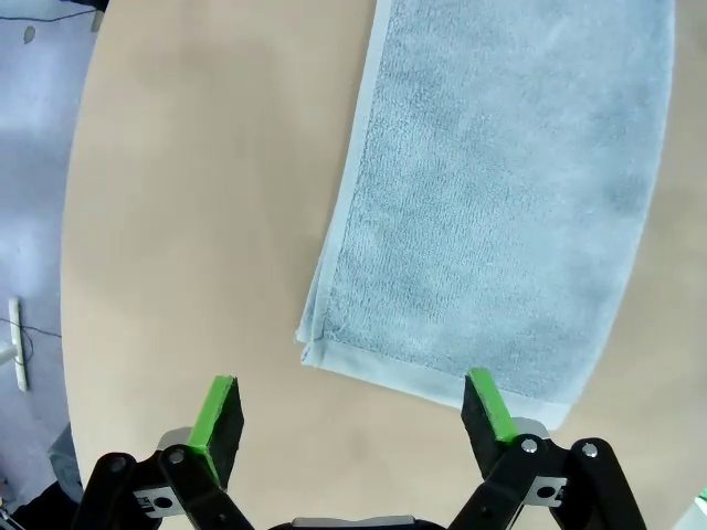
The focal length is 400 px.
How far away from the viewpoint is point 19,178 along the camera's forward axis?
3.796ft

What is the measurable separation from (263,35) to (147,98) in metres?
0.077

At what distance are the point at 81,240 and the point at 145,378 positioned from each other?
0.342 ft

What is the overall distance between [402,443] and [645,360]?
0.560 ft

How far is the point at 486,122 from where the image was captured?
184 mm

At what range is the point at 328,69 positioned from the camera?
18.5 centimetres

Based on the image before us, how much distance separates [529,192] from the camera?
0.627ft

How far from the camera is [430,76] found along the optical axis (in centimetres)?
18.0

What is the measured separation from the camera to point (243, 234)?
0.212m

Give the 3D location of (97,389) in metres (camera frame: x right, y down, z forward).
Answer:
(-0.196, 0.090, 0.257)

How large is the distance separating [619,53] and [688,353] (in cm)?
20.2

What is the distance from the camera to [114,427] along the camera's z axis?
0.266 metres

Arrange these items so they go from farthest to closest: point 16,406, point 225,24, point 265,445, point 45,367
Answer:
point 16,406
point 45,367
point 265,445
point 225,24

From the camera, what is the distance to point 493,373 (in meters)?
0.219

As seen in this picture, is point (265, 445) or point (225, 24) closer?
point (225, 24)

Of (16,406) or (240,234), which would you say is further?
(16,406)

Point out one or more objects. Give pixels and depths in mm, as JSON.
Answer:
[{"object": "towel", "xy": [497, 210], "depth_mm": 195}]

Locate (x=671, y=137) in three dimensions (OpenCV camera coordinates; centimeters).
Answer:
(18.6, -7.9, 17.1)
